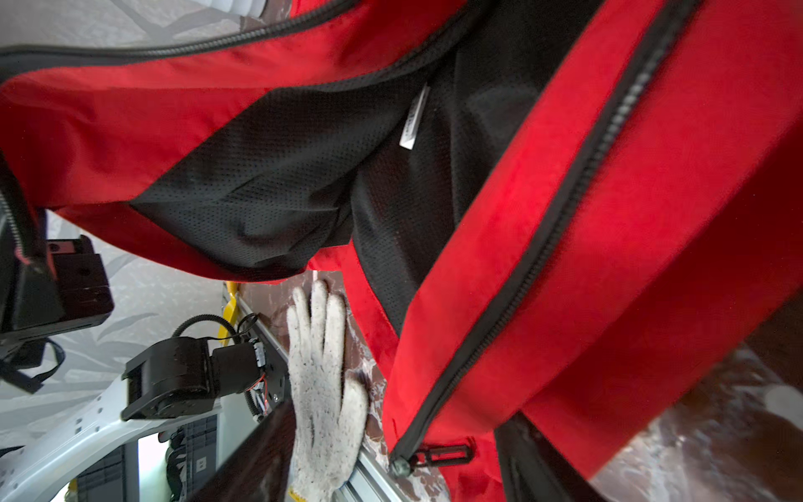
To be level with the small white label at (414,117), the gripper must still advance 13 cm.
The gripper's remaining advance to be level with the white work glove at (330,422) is 11 cm.
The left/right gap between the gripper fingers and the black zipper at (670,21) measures 5 cm right.
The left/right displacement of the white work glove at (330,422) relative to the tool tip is 6 cm left.
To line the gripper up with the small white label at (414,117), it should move 2 cm right and 8 cm up.
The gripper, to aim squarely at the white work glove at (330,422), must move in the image down.
